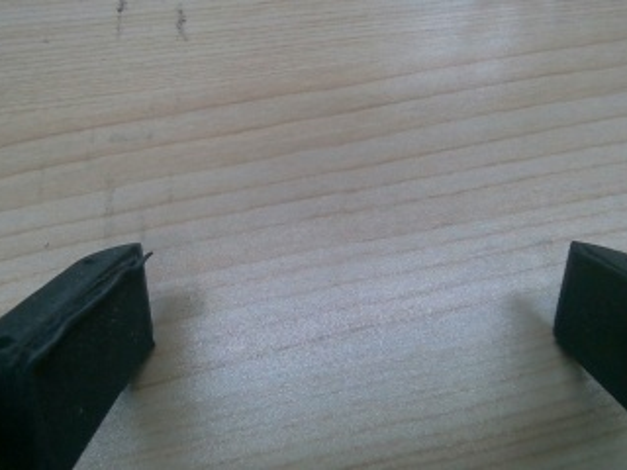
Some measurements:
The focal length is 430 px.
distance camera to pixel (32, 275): 106 mm
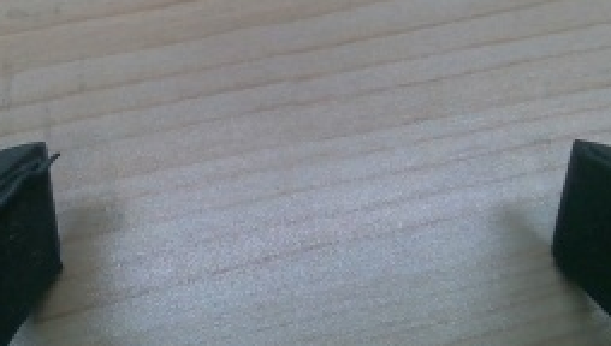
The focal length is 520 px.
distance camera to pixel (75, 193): 101 mm
